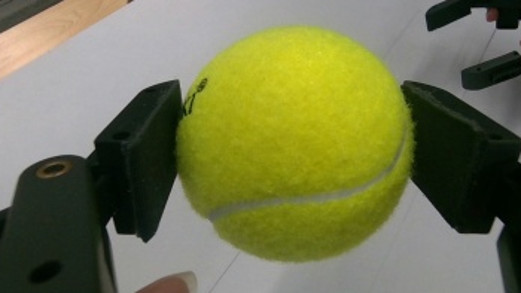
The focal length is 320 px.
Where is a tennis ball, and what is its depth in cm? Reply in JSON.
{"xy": [296, 145], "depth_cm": 7.9}
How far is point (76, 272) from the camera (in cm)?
5.0
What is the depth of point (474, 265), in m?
0.24
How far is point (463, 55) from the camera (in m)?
0.39
